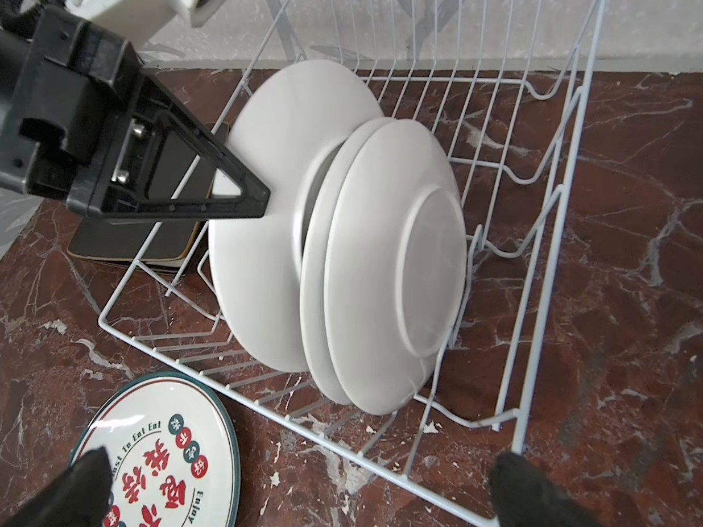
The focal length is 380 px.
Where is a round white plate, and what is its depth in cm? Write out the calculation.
Pixel: (394, 258)
Edges: (386, 413), (404, 120)
Apparent size = √((404 - 386)² + (413 - 120)²) = 294 px
Real size ≈ 18.2 cm
Depth = focal length · real size / apparent size = 380 · 18.2 / 294 = 23.5 cm
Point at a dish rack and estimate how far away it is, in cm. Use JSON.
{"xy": [466, 34], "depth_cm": 48.7}
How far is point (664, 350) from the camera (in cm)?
29.2
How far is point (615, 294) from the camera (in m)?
0.320
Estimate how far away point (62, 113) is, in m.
0.143
